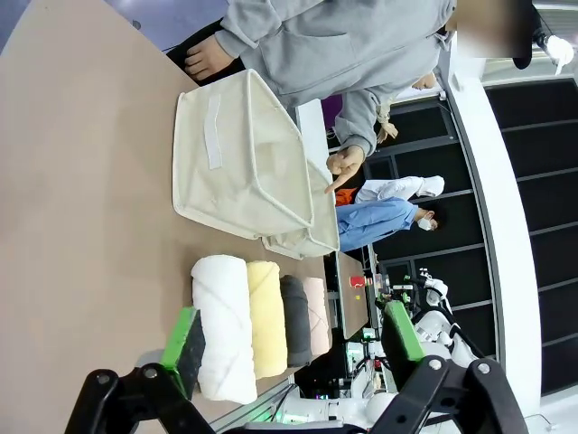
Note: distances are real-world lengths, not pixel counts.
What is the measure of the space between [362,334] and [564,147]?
11.709 feet

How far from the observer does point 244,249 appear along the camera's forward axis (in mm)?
649

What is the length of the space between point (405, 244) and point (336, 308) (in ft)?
7.954

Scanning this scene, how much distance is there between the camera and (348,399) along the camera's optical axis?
0.969 m

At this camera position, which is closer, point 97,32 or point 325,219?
point 97,32

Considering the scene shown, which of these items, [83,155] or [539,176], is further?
[539,176]

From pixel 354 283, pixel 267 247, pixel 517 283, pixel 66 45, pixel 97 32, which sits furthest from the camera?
pixel 517 283

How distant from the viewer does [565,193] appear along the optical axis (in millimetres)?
3010

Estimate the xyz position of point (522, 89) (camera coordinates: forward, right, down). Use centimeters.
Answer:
(344.4, 322.4, -182.0)

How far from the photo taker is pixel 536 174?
3.212 m

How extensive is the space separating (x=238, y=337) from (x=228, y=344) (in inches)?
0.71

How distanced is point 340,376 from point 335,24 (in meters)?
1.889

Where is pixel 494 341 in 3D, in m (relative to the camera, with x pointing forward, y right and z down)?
(3.274, 2.516, 1.457)

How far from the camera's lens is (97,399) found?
77mm

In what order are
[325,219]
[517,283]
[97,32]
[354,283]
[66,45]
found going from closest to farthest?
[66,45]
[97,32]
[325,219]
[354,283]
[517,283]

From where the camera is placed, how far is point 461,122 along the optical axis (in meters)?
3.732

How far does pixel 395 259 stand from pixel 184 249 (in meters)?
3.910

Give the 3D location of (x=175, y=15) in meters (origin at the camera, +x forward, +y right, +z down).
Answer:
(1.699, -0.713, -1.299)

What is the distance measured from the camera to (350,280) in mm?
2242

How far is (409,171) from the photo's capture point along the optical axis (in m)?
4.145

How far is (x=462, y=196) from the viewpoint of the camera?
3.809 m

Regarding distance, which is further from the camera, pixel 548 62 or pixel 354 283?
pixel 548 62

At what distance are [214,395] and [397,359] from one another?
0.367m
